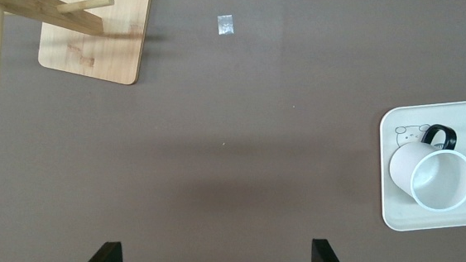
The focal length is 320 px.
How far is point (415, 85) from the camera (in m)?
0.528
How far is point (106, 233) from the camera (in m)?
0.563
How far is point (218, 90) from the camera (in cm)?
52.8
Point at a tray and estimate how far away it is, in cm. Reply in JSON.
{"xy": [387, 173], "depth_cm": 54.8}
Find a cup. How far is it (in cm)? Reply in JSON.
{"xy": [433, 175], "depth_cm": 55.2}
